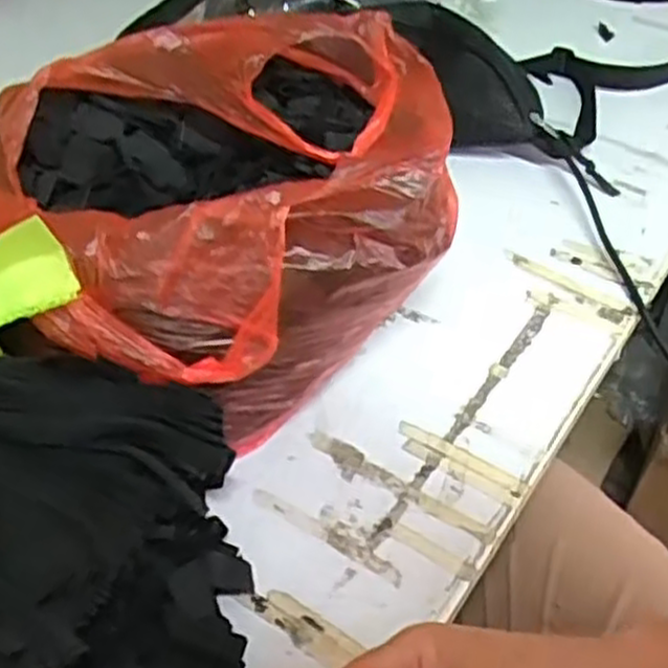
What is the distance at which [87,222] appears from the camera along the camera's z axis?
0.43m

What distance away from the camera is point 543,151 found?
0.64 m

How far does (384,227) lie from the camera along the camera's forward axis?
17.23 inches

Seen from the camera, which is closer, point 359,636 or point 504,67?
point 359,636

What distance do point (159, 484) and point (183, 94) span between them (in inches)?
9.45

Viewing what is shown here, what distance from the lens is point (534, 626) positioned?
20.04 inches

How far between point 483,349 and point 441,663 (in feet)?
0.81

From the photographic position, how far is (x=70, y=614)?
0.37 m

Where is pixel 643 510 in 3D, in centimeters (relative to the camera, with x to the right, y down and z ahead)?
(38.1, 21.7, 100.2)

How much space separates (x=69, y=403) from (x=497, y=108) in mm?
397

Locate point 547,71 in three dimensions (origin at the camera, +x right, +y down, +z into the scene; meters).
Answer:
(0.191, -0.235, 0.724)

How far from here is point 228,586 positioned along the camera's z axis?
1.425ft

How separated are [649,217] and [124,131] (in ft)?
1.26

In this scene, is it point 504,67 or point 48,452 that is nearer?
point 48,452

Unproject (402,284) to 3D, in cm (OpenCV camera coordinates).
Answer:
(4.0, -2.9, 46.9)

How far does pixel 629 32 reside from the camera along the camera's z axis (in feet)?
2.61

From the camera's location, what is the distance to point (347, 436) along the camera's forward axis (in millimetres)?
498

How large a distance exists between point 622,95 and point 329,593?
0.52 metres

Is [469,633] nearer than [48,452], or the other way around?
[469,633]

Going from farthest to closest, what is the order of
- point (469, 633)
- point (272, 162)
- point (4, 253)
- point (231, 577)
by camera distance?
point (272, 162) > point (231, 577) > point (4, 253) > point (469, 633)

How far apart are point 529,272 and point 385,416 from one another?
0.528 ft

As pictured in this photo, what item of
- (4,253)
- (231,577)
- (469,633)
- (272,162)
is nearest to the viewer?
(469,633)

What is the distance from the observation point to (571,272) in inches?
22.74
